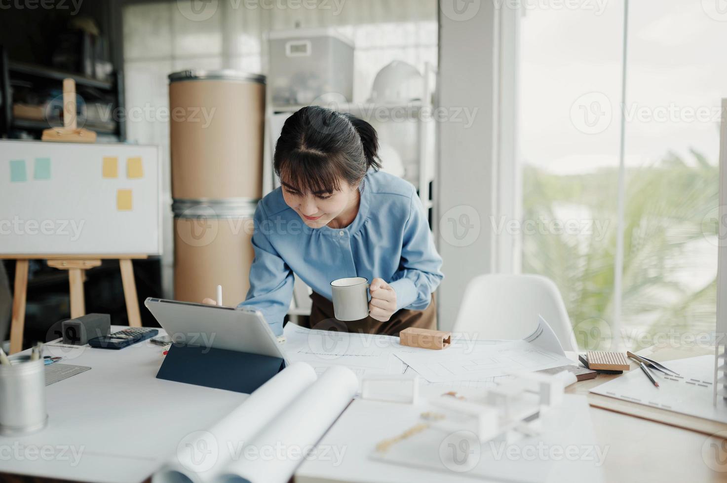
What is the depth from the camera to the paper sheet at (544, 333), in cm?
121.4
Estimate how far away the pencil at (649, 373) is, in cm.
108.3
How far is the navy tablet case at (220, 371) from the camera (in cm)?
103.3
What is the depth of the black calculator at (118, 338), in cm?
134.6
